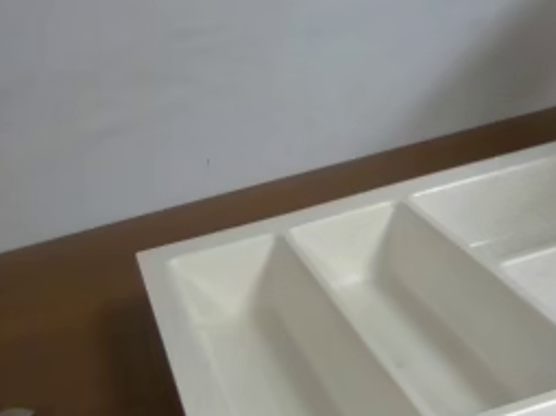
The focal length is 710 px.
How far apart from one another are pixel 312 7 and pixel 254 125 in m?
0.109

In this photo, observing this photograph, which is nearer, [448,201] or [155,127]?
[448,201]

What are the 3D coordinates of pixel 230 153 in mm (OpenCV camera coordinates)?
(-44, -47, 637)

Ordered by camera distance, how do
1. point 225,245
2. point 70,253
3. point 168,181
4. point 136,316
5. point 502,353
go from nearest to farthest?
point 502,353 < point 225,245 < point 136,316 < point 70,253 < point 168,181

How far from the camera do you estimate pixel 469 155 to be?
64.9 centimetres

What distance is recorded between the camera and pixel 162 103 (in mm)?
602

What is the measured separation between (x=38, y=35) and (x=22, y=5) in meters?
0.025

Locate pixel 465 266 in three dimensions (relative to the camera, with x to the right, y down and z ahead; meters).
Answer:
(0.102, 0.033, 0.399)

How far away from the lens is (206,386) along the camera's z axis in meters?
0.317

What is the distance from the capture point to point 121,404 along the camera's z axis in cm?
39.0

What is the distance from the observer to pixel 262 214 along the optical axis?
594mm

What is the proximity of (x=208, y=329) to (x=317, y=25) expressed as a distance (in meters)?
0.306

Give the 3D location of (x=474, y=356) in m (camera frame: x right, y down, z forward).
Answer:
(0.106, 0.081, 0.388)

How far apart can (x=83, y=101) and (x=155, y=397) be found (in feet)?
0.939

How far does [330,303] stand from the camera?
1.228 feet

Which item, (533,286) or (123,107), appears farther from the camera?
(123,107)

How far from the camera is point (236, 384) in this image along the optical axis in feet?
1.298

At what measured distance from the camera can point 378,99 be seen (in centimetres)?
66.6

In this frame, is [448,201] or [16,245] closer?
[448,201]

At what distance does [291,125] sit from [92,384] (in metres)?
0.321

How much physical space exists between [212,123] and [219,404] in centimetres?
35.6

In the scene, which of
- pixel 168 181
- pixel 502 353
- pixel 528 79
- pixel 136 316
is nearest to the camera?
pixel 502 353

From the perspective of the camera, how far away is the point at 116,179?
61.1 cm
